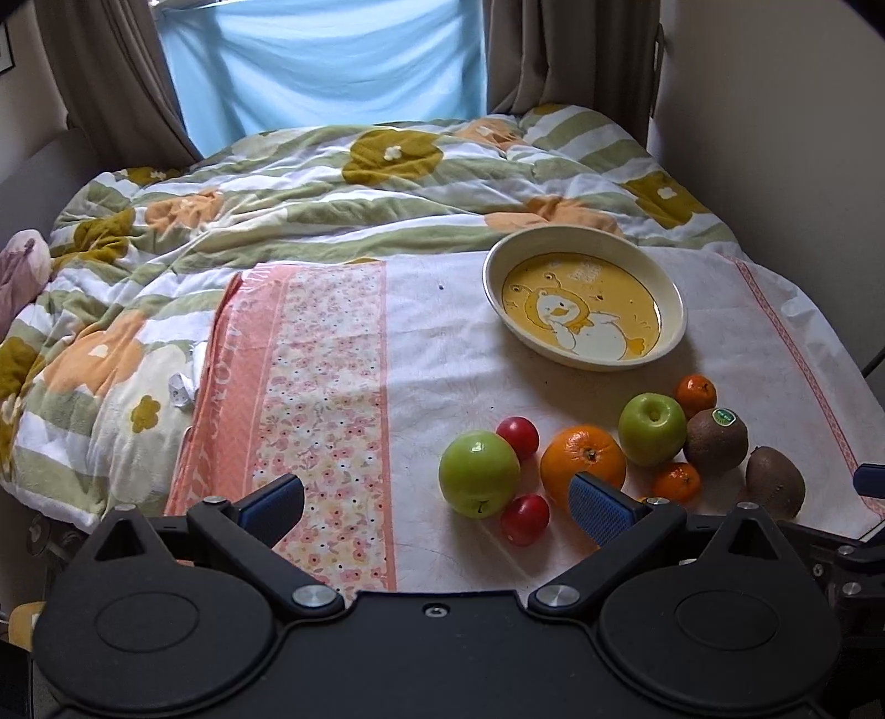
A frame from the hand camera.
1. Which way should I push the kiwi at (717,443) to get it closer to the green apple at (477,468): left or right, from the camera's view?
left
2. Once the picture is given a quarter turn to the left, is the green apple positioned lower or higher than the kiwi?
lower
